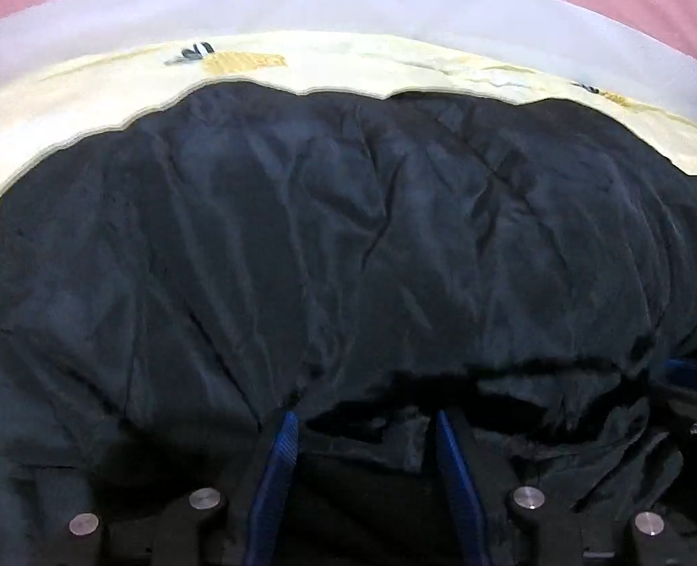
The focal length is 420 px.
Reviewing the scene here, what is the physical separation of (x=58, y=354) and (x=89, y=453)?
3.5 centimetres

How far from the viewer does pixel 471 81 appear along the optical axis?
0.570 m

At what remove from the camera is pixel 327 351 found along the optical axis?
0.426 feet

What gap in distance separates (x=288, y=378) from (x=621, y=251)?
0.136m

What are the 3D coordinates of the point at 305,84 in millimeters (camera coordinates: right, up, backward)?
(-53, 238, -457)

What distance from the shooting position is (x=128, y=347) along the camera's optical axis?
0.123 meters

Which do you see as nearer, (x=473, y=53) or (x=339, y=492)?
(x=339, y=492)

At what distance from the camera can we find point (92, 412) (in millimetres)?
113

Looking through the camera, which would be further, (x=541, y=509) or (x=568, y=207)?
(x=568, y=207)

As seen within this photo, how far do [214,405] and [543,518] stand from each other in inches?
3.80

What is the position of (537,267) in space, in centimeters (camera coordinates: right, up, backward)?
(6.6, 0.6, -13.5)

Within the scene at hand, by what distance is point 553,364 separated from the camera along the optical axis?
0.131 m

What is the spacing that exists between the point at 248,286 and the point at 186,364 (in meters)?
0.033

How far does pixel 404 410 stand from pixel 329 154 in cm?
9.6

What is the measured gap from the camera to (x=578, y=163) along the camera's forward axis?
15.7 centimetres

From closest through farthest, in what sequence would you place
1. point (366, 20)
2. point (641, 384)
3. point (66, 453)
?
point (66, 453) → point (641, 384) → point (366, 20)

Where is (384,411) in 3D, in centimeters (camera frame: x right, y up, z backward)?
(1.1, -4.0, -12.6)

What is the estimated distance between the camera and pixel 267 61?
0.506m

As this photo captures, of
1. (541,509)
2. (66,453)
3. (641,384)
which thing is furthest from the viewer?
(641,384)

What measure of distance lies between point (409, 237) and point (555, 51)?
0.754 metres

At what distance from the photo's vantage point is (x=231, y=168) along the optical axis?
154 millimetres

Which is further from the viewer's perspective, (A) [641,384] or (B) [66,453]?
(A) [641,384]

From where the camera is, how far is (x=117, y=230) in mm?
143
